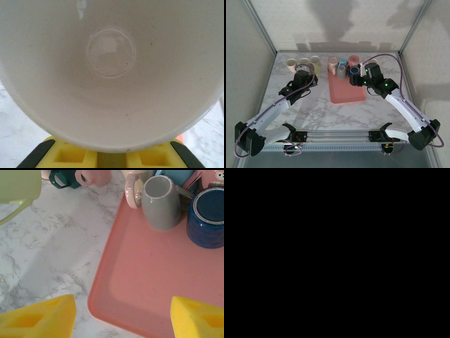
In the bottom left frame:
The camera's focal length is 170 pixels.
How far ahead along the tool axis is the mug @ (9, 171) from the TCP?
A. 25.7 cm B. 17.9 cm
B. 17.9 cm
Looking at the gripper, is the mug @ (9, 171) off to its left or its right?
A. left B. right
A. left
